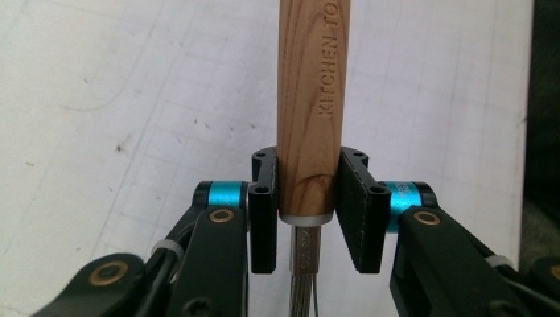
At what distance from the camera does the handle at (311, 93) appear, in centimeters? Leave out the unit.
8
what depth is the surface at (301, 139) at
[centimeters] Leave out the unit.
8
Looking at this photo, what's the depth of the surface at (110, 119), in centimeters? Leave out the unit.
19
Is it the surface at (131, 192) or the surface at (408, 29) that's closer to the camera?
surface at (131, 192)
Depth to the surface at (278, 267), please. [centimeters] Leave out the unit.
16
